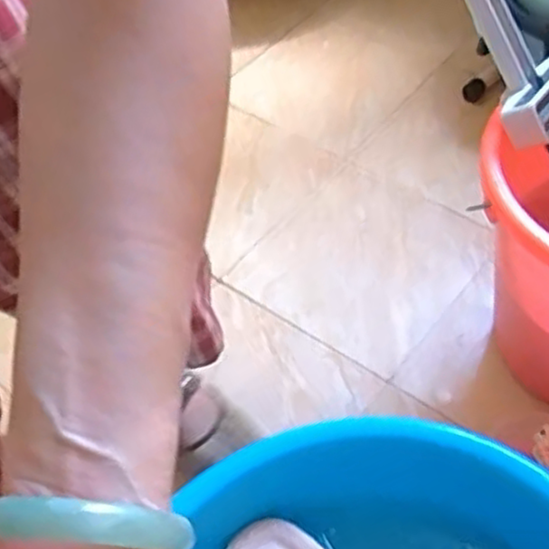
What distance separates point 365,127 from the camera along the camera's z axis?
1185mm

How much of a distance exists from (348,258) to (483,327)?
0.735 feet

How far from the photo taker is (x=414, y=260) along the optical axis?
101.0 centimetres

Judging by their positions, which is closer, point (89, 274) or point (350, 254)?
point (89, 274)

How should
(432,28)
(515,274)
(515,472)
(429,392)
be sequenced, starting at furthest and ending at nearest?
(432,28)
(429,392)
(515,274)
(515,472)

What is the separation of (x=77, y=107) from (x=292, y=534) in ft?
1.771

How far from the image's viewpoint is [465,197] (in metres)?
1.114

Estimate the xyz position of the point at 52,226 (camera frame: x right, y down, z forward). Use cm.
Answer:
(-7.5, -1.6, 25.6)

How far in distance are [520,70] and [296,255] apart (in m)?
0.464

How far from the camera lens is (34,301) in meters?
0.250

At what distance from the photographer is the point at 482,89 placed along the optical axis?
1185mm

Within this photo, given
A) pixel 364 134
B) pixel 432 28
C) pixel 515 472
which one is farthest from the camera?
pixel 432 28

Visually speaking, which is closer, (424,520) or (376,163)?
(424,520)

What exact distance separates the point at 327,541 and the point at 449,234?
0.503 m

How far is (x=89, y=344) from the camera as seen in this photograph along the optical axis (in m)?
0.236

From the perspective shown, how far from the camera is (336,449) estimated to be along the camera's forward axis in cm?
70.6

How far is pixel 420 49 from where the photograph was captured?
52.07 inches

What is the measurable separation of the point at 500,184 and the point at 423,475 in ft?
0.955

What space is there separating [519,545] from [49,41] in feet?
1.889

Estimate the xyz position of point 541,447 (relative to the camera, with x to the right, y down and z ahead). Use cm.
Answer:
(28.5, 18.4, 72.5)

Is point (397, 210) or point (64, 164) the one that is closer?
point (64, 164)

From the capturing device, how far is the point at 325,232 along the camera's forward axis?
3.556 feet

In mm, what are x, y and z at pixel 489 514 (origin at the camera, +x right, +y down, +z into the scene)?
(202, 225, 636)
